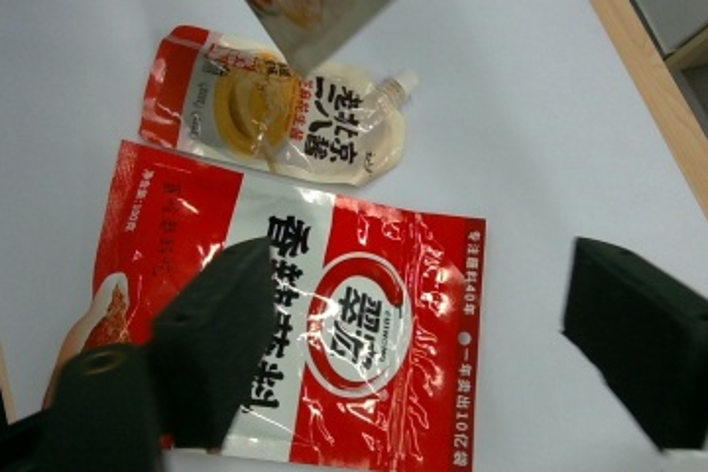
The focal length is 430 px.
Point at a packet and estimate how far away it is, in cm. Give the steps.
Position in the image: (311, 128)
Endpoints: (149, 82), (403, 135)
Size in the image = sqrt((403 - 149)**2 + (135 - 82)**2) = 259 px
True size ~ 16.1 cm
Depth = focal length * true size / size in the image = 430 * 16.1 / 259 = 26.7 cm
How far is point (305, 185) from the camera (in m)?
0.276
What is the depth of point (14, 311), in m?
0.213
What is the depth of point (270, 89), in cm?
26.8
